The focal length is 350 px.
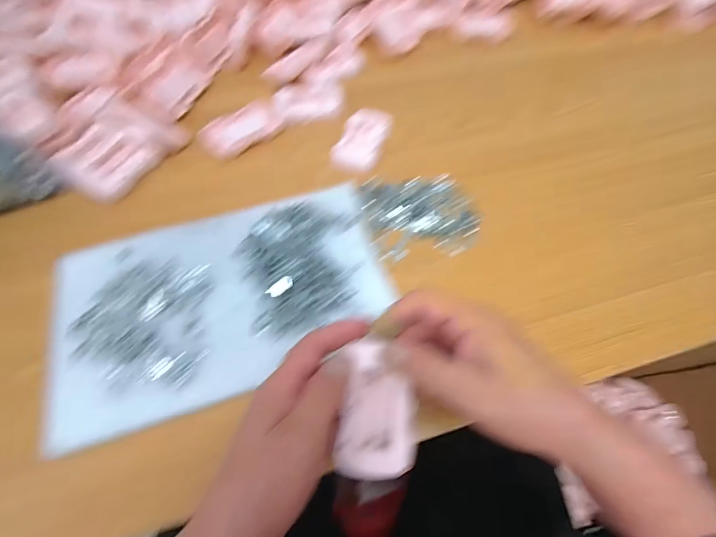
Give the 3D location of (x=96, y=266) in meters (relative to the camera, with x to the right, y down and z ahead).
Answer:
(-0.251, -0.002, 0.346)

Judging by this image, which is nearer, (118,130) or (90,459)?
(118,130)

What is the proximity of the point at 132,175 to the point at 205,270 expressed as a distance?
161 millimetres

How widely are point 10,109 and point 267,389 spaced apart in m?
0.488

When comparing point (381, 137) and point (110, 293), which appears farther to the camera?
point (381, 137)

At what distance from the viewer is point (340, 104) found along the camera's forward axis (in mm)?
472

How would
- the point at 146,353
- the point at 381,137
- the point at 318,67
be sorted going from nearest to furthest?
the point at 146,353 → the point at 381,137 → the point at 318,67

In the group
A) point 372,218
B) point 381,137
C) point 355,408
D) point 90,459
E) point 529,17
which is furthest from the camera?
point 90,459

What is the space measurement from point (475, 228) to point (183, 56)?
445 mm

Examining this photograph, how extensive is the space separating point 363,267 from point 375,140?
0.174 m

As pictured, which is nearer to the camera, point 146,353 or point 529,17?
point 146,353

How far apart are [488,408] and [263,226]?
0.262m

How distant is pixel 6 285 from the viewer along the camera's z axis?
49.0cm

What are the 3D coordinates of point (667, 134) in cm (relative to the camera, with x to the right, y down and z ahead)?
(37.5, -16.3, 42.1)

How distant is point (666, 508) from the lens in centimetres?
18.7

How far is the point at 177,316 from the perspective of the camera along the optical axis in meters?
0.334

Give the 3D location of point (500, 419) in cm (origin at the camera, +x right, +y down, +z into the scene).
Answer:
(8.3, 8.8, 20.5)

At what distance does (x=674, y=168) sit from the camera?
0.426m

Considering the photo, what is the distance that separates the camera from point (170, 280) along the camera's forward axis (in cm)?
35.1

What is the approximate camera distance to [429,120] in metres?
0.491

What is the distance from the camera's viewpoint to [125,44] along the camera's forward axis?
465 millimetres

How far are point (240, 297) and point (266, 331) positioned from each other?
45 mm

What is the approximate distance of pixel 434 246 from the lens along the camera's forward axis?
1.268ft
